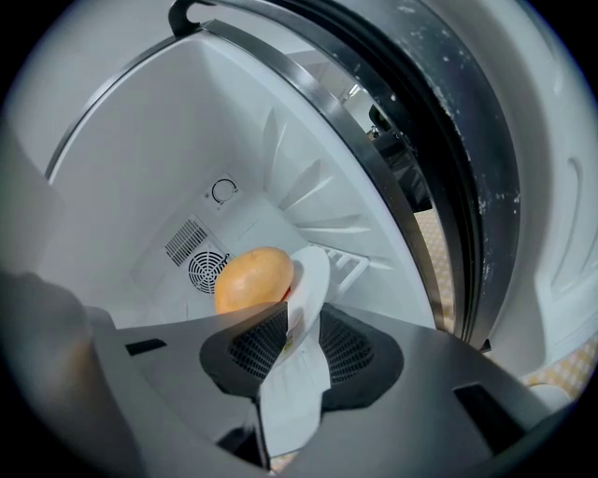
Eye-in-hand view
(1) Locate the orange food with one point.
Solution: column 252, row 278
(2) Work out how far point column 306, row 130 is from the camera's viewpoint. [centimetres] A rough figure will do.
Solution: 6 centimetres
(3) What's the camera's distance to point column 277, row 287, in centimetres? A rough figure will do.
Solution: 13 centimetres
